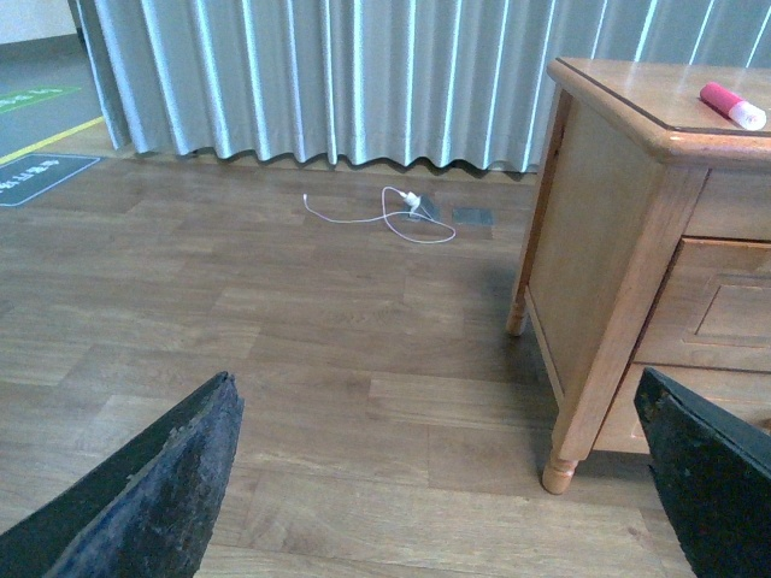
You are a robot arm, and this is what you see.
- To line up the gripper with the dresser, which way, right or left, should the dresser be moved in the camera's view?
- left
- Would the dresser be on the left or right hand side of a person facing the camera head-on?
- left
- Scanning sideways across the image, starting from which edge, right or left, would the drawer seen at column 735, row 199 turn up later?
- left
